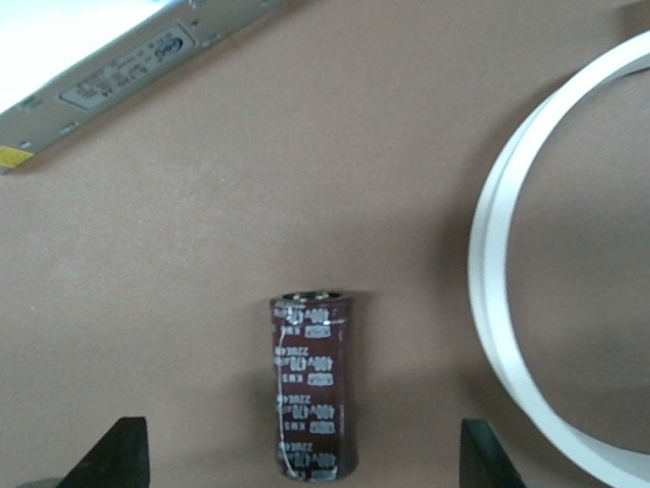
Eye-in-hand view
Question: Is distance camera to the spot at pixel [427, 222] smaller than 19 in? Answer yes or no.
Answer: yes

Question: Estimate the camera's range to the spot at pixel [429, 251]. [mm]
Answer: The camera sees the spot at pixel [429, 251] at a depth of 199 mm.

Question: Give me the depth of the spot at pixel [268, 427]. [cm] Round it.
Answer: The distance between the lens and the spot at pixel [268, 427] is 21 cm.

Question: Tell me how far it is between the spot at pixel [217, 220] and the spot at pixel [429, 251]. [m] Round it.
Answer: Measured in 3D, the distance from the spot at pixel [217, 220] to the spot at pixel [429, 251] is 0.08 m.

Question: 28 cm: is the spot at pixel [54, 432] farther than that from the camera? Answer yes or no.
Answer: no

